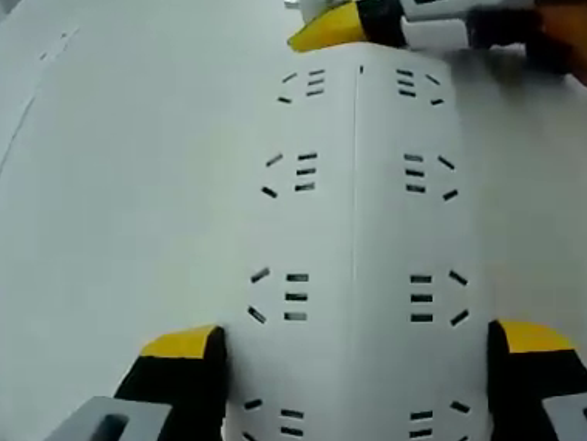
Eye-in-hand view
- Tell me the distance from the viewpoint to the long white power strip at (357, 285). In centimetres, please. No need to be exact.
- 10cm
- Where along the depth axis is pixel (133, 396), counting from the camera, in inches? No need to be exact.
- 3in
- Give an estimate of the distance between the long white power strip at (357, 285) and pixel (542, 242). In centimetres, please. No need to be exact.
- 10cm
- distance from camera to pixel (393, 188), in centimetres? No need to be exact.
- 12cm
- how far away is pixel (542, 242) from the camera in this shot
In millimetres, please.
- 121mm
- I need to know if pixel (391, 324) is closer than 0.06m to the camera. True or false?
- false
